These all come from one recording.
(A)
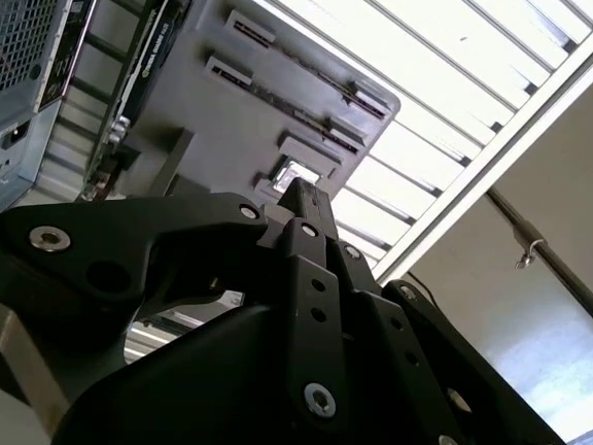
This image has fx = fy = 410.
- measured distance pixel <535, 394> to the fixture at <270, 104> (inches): 92.3
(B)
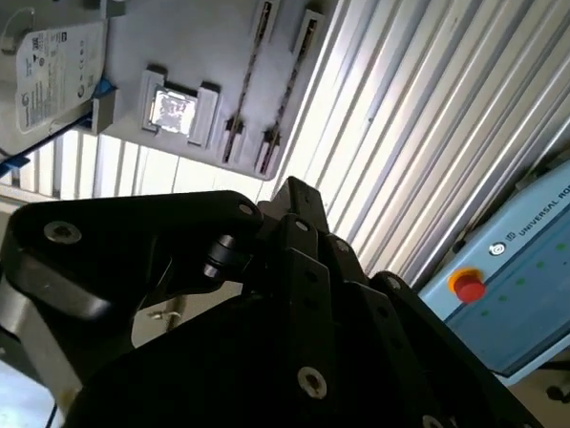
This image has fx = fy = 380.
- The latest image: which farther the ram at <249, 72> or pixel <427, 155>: pixel <427, 155>
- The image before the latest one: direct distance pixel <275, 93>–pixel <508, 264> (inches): 59.3
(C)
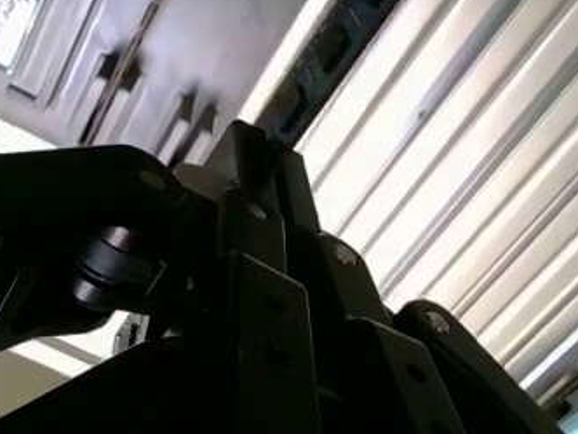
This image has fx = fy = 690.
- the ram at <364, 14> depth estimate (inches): 5.5
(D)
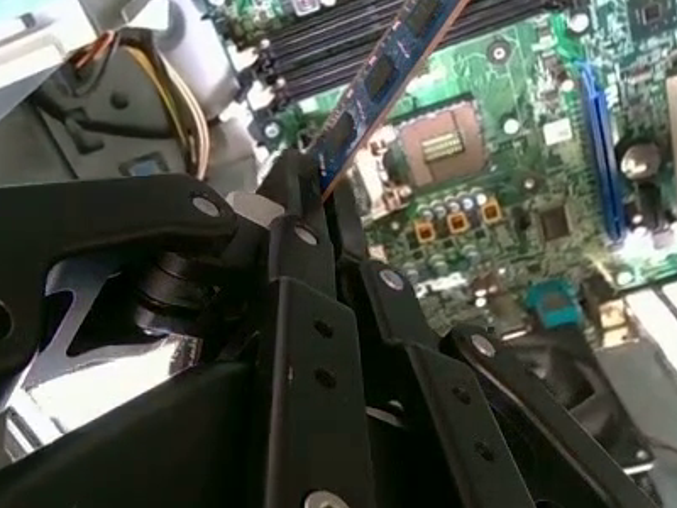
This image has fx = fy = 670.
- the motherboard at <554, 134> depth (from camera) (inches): 13.9
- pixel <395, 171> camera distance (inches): 14.1
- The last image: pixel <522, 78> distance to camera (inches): 13.2
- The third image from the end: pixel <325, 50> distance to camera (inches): 12.7
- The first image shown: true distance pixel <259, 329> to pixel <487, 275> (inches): 66.8
